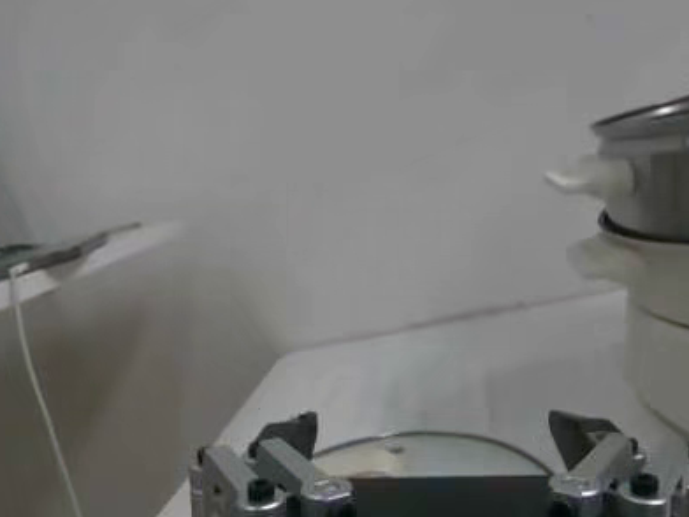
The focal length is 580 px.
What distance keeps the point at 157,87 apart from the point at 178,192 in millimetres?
130

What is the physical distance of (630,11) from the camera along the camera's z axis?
0.62 metres

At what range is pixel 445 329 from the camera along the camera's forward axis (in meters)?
0.72

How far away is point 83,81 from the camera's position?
762 millimetres

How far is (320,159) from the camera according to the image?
72.8 cm

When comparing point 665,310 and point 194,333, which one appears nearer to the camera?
point 665,310

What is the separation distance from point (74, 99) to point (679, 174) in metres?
0.71

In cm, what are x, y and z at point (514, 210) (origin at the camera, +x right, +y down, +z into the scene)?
(20.9, -5.9, 69.7)

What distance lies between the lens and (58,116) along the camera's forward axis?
2.558ft

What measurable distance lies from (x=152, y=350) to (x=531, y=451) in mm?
586

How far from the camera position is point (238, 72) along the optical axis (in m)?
0.72

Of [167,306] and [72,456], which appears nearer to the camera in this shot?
[167,306]

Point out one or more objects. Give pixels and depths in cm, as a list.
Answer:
- cover [417,459]: 43.7 cm

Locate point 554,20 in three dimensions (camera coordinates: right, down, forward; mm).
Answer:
(238, -269, 642)

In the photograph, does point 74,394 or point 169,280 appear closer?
point 169,280

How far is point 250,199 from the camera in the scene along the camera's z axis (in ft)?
2.48

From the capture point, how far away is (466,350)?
0.63 m

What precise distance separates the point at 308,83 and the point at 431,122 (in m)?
0.15
